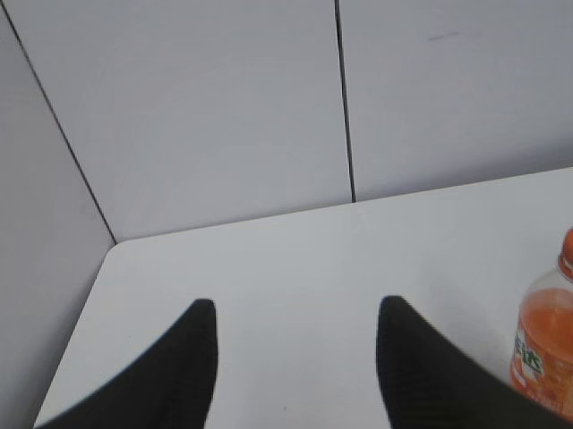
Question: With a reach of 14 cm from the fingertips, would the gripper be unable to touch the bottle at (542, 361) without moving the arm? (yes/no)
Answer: yes

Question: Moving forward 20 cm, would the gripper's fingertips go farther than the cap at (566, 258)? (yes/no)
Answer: yes

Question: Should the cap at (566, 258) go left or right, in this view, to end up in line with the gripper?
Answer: left

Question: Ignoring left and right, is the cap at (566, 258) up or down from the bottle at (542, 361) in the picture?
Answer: up

